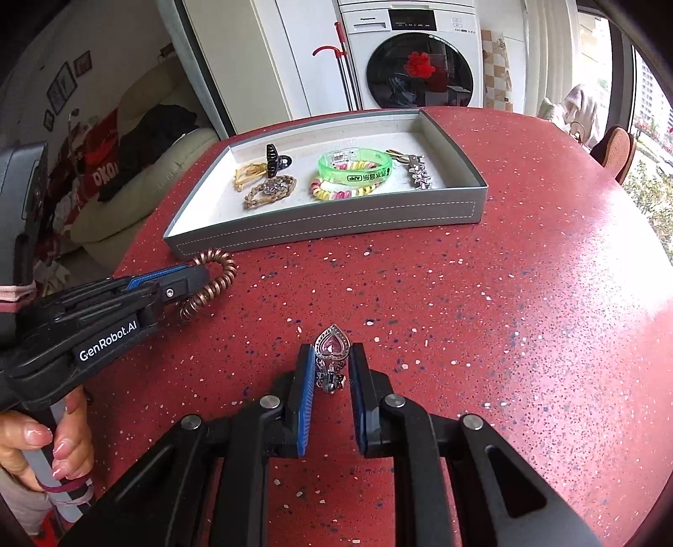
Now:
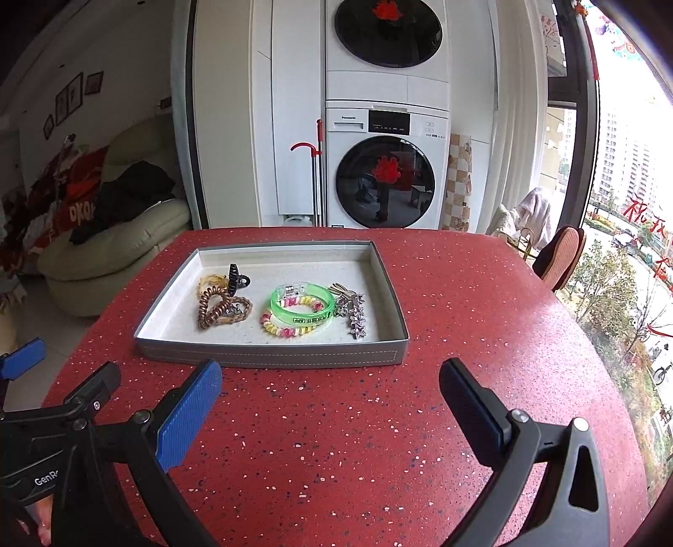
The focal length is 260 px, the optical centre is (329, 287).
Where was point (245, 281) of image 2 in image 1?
[286, 161]
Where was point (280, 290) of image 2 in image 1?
[328, 156]
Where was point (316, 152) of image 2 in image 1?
[341, 53]
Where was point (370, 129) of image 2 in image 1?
[394, 28]
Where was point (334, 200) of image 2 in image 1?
[369, 99]
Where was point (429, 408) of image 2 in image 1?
[521, 273]
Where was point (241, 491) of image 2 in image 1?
hidden
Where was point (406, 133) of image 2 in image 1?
[433, 28]
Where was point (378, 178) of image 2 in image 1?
[411, 74]
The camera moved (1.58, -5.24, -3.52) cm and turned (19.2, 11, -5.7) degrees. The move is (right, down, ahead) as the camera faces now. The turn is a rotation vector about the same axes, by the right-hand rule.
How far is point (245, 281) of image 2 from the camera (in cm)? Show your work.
Match in image 1: (286, 161)
Lens distortion: too large to triangulate
Depth ≈ 34.9 cm
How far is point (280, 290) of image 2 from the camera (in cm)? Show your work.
Match in image 1: (328, 156)
Lens distortion: too large to triangulate
Depth ≈ 30.5 cm
